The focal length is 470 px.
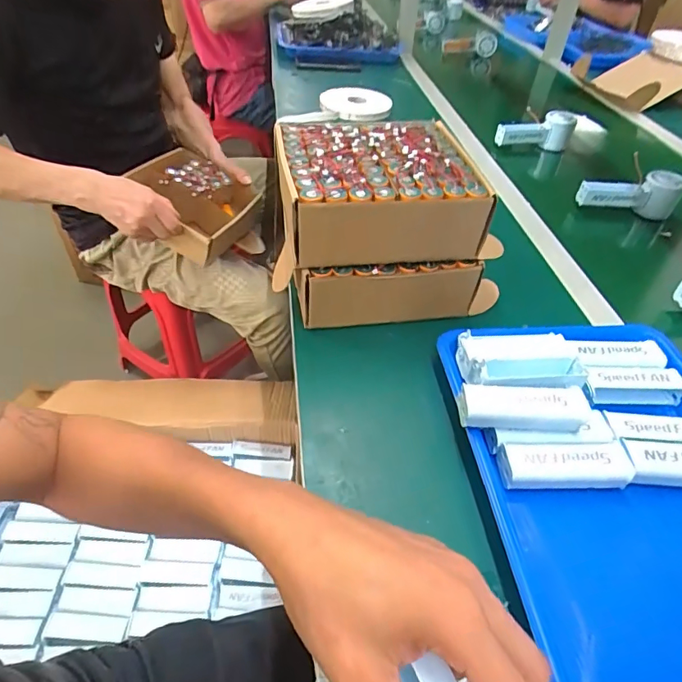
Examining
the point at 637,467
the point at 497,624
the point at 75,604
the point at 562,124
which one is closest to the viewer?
the point at 497,624

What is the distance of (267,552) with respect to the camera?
22.4 centimetres

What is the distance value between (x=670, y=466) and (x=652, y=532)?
0.055 metres

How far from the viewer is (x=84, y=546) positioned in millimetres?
682

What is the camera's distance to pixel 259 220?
1.184m

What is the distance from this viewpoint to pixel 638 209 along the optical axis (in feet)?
2.361

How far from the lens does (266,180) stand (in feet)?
3.862

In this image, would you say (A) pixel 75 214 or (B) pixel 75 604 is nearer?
(B) pixel 75 604

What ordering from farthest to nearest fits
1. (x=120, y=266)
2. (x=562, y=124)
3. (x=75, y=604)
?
(x=120, y=266)
(x=562, y=124)
(x=75, y=604)

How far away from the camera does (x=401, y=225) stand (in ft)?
1.456

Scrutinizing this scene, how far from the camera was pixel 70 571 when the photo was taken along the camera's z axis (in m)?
0.662

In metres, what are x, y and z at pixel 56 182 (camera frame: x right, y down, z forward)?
(-0.433, -0.242, 0.715)

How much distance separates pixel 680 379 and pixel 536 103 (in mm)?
1208

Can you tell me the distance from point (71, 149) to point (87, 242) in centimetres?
17.8

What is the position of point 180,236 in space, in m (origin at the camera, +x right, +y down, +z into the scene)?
(-0.279, -0.182, 0.817)

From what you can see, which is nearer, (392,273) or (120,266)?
(392,273)

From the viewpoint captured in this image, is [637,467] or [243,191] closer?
[637,467]

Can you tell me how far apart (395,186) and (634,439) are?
1.004 feet

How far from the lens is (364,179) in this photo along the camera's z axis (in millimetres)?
438

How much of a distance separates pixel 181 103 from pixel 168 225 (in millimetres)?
474

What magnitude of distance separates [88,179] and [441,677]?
78.8 cm

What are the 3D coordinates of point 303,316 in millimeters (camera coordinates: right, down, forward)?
(-40, -26, 504)

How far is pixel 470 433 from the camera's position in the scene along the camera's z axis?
39.8 cm
